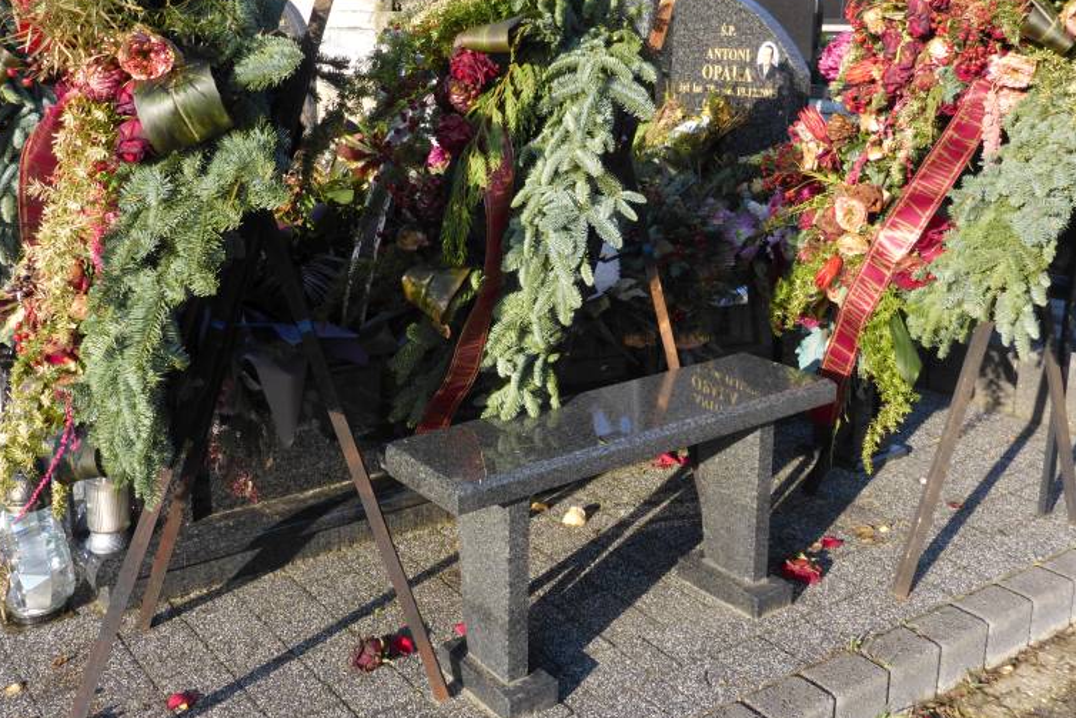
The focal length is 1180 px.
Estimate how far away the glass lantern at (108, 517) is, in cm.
258.8
